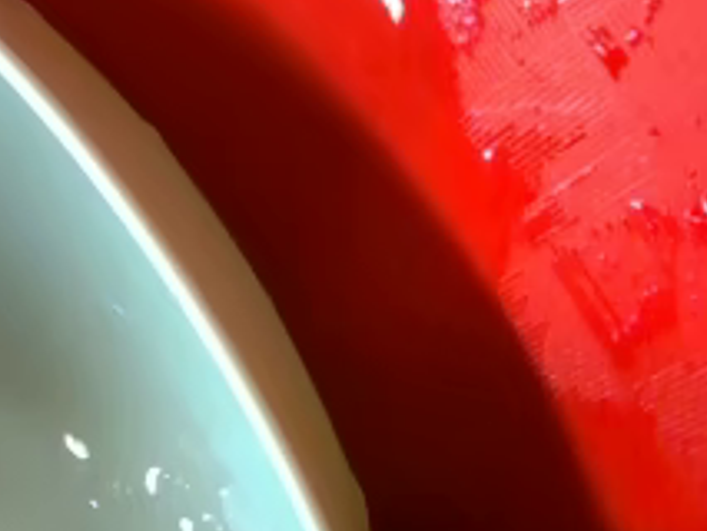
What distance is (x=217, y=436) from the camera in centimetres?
10.1

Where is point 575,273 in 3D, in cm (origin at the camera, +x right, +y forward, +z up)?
(1.7, 8.4, -0.1)

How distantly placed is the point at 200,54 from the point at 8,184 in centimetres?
2.4

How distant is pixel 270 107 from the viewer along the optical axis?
0.095 meters

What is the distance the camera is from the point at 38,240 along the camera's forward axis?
0.106m

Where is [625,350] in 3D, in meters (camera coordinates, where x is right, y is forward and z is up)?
(0.021, 0.084, -0.007)

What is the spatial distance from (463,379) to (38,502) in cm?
5.4

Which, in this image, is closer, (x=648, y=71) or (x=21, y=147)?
(x=648, y=71)

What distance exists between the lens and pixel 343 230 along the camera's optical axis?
9.4 centimetres

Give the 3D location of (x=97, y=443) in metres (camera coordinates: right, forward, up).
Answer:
(-0.026, 0.111, -0.018)

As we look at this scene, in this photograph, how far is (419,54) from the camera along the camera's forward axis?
86 millimetres

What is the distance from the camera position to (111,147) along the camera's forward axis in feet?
0.313

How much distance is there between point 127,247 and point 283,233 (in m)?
0.014

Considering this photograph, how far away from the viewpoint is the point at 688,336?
8.1 cm

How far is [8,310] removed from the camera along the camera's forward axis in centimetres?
11.2

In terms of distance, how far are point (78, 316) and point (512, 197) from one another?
0.151 ft

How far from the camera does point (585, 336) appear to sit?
3.35 inches

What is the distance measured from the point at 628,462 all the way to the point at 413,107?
0.033 metres
